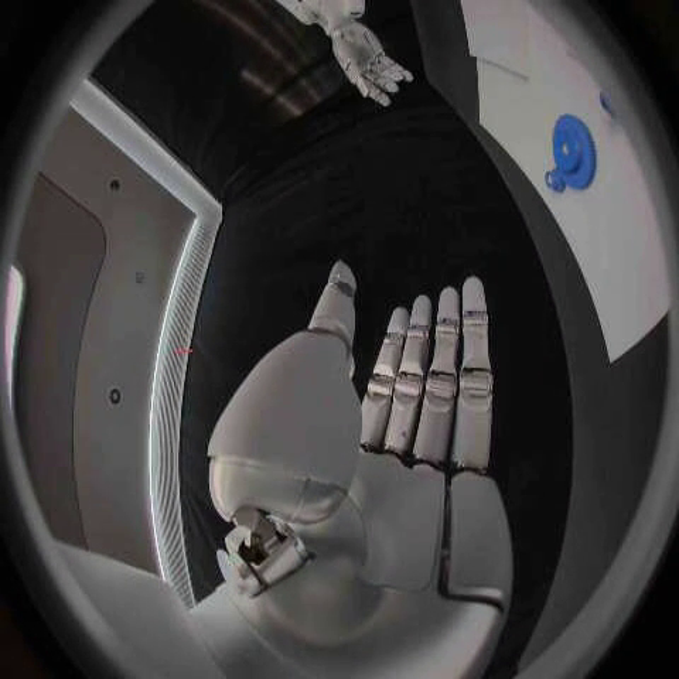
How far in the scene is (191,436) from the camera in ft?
2.995

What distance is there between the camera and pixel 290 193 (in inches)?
38.61

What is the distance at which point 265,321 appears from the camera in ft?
2.668

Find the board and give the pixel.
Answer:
[623, 212]

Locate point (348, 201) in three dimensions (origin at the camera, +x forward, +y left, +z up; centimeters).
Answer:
(77.0, -3.3, 50.1)

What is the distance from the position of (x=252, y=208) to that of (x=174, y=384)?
3.678 ft

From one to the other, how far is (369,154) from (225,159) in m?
1.121

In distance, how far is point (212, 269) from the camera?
121.0cm

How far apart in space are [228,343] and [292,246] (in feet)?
1.715

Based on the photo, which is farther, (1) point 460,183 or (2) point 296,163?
(2) point 296,163

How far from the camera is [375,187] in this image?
0.729 m

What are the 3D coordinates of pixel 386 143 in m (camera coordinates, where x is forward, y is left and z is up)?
(0.768, -0.237, 0.818)

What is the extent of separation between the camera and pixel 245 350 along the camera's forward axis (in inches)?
32.92

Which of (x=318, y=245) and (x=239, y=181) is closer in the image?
(x=318, y=245)

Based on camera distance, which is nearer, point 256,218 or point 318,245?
point 318,245

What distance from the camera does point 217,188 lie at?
1.260m

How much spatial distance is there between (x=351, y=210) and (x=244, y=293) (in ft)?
2.132

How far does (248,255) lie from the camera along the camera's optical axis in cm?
101.3
